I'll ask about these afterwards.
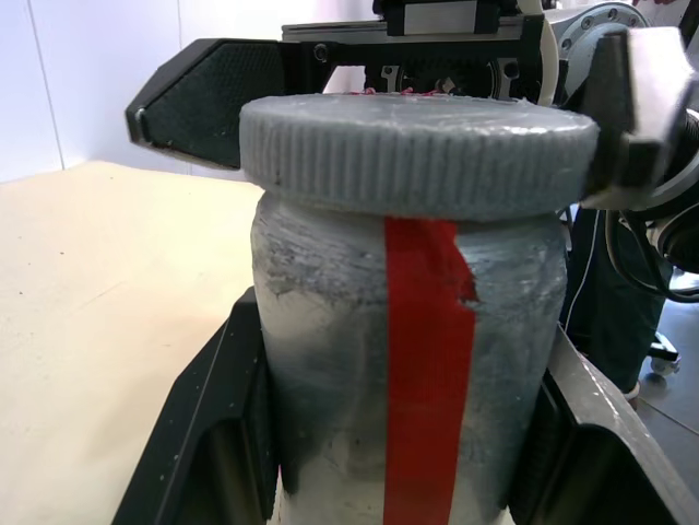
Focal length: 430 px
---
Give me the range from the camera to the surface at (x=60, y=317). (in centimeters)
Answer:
33.0
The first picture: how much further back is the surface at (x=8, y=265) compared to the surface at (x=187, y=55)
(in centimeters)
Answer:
31.2
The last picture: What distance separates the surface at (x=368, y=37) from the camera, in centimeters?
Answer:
11.1
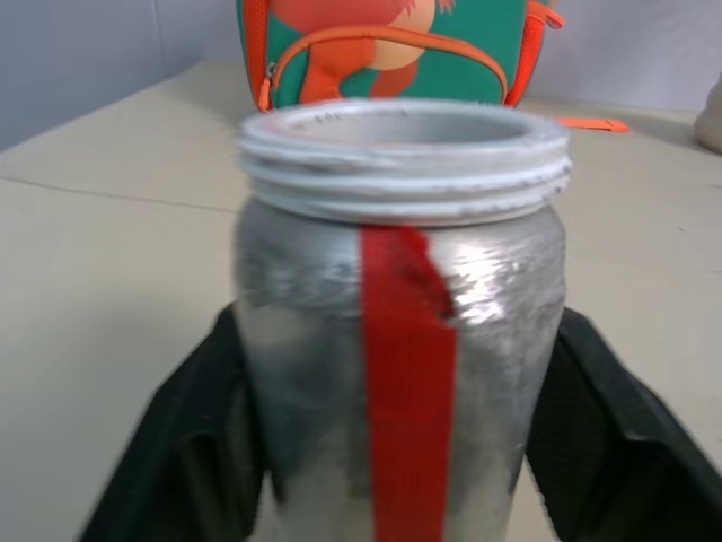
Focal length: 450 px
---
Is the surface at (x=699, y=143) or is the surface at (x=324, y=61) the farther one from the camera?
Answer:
surface at (x=699, y=143)
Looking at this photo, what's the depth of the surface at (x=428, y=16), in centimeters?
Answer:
32.2
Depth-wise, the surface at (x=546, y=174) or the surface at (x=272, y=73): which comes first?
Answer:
surface at (x=546, y=174)
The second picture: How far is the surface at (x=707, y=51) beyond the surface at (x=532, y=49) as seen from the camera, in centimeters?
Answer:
13.4
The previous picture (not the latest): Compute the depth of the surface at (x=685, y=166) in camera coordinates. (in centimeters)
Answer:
23.3
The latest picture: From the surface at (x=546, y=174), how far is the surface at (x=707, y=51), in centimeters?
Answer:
61.5
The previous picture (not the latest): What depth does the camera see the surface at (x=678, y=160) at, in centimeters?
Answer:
23.3
